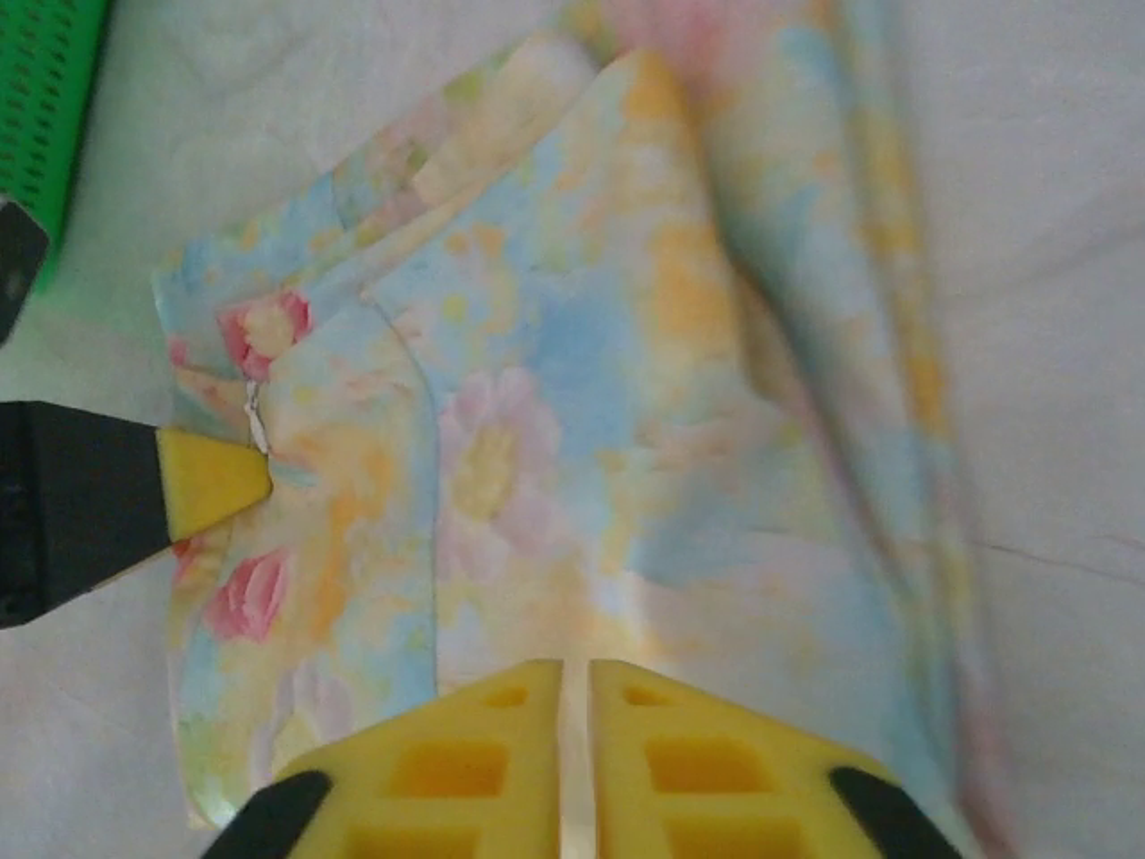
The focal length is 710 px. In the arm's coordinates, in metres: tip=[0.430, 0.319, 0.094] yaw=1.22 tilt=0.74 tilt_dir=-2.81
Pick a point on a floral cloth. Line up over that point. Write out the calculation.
Floral cloth: pixel (585, 344)
Spot straight below the gripper: (690, 639)
Gap right in the image ≈ -0.024 m
Gap up in the image ≈ 0.058 m
Image right, in the arm's axes = (cos(yaw), sin(yaw)) = (cos(1.22), sin(1.22)) = (0.344, 0.939)
Image up, in the arm's axes = (-sin(yaw), cos(yaw)) = (-0.939, 0.344)
Move = gap right × image right + gap up × image up = -0.024 × (0.344, 0.939) + 0.058 × (-0.939, 0.344) = (-0.063, -0.003) m
New position = tip + move = (0.430, 0.319) + (-0.063, -0.003) = (0.367, 0.316) m
Distance to move = √((-0.063)² + (-0.003)²) = 0.063 m
Lined up before the move (within 0.02 m)? 0.063 ≥ 0.02, so no
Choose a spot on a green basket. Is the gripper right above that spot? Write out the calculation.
Green basket: pixel (49, 36)
Spot straight below the gripper: (690, 639)
Gap right in the image ≈ -0.278 m
Gap up in the image ≈ 0.221 m
Image right, in the arm's axes = (cos(yaw), sin(yaw)) = (cos(1.22), sin(1.22)) = (0.344, 0.939)
Image up, in the arm's axes = (-sin(yaw), cos(yaw)) = (-0.939, 0.344)
Move = gap right × image right + gap up × image up = -0.278 × (0.344, 0.939) + 0.221 × (-0.939, 0.344) = (-0.303, -0.185) m
New position = tip + move = (0.430, 0.319) + (-0.303, -0.185) = (0.127, 0.134) m
Distance to move = √((-0.303)² + (-0.185)²) = 0.355 m
Lined up (within 0.02 m)? 0.355 ≥ 0.02, so no
